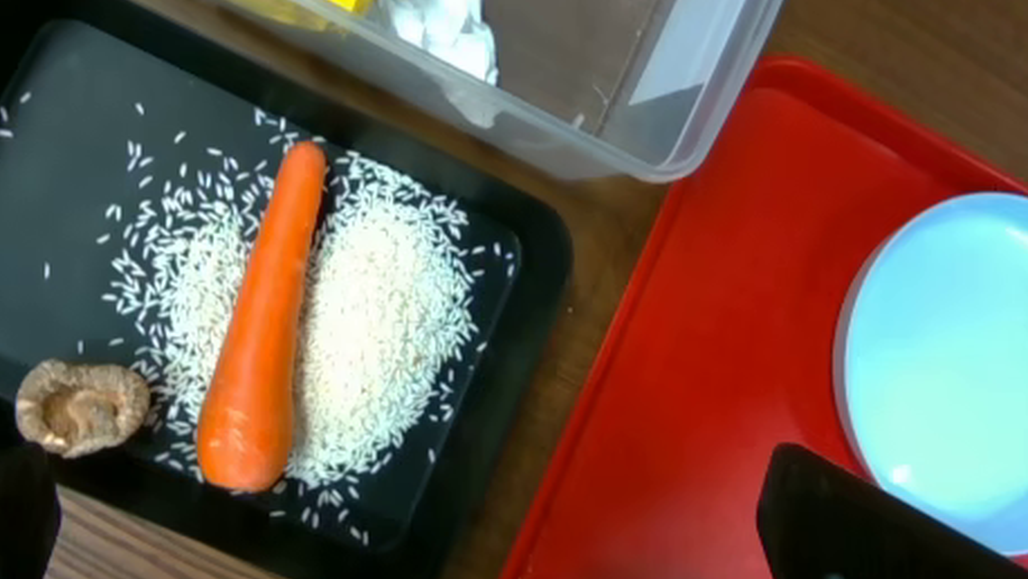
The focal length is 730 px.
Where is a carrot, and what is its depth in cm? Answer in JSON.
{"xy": [245, 420], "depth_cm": 29.2}
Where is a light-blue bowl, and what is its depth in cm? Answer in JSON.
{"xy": [984, 337], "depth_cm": 39.5}
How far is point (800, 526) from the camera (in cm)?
8.6
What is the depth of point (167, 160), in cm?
33.2
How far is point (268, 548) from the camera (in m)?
0.313
